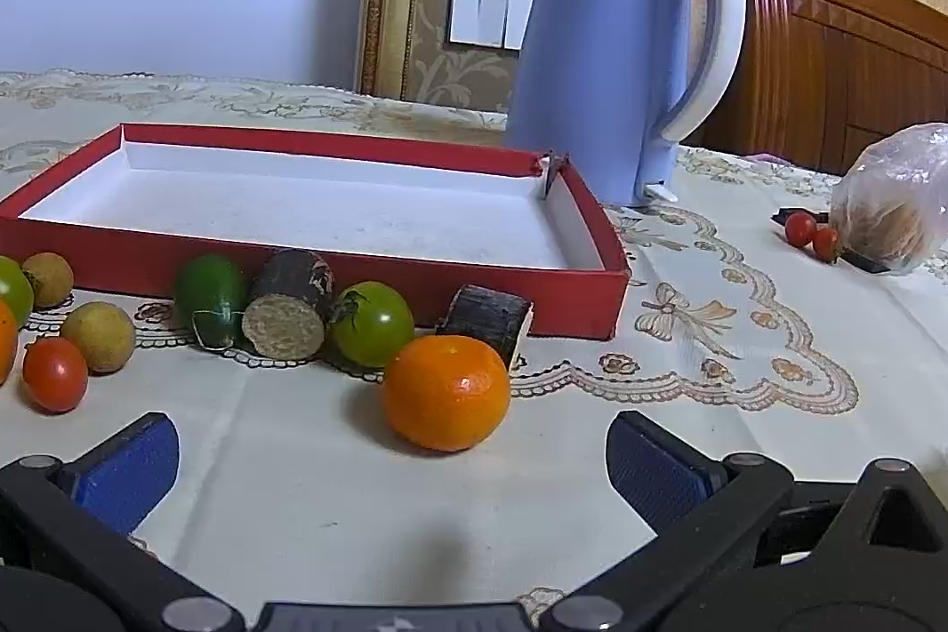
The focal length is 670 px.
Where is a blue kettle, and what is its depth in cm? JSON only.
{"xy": [606, 94], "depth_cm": 46.6}
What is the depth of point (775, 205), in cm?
55.4
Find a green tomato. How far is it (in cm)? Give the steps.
Pixel: (373, 324)
Endpoints: (339, 352), (399, 294)
Apparent size = √((399 - 339)² + (352 - 294)²) = 83 px
Real size ≈ 3.3 cm
Depth = focal length · real size / apparent size = 670 · 3.3 / 83 = 26.6 cm
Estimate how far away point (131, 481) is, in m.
0.106
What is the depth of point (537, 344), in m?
0.296
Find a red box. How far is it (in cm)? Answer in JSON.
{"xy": [428, 219], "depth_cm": 41.5}
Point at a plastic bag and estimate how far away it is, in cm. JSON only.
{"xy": [897, 203], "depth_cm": 38.8}
